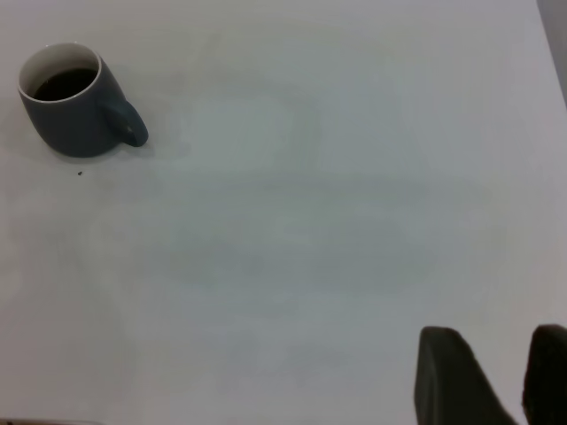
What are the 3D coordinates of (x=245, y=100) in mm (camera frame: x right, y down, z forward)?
(-37, -133, 615)

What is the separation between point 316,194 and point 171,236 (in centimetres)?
15.3

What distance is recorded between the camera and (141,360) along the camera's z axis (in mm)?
473

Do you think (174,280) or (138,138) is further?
(138,138)

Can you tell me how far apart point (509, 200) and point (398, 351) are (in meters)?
0.20

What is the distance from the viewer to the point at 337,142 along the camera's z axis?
0.58 metres

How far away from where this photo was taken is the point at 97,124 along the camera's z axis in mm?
543

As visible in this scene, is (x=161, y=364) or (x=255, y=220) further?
(x=255, y=220)

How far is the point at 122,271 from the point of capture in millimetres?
513

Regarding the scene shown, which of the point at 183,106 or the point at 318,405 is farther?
the point at 183,106

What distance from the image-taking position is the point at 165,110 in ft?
1.99

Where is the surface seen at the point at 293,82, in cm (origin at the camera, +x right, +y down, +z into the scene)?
(1.7, -15.6, 62.7)

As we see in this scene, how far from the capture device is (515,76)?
2.070 ft

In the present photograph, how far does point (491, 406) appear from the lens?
91mm

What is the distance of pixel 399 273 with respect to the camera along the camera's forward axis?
0.51 m

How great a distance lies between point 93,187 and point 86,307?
5.16 inches

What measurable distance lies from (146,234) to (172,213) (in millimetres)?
33

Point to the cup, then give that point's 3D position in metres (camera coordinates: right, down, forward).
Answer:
(75, 119), at (-0.197, -0.094, 0.527)
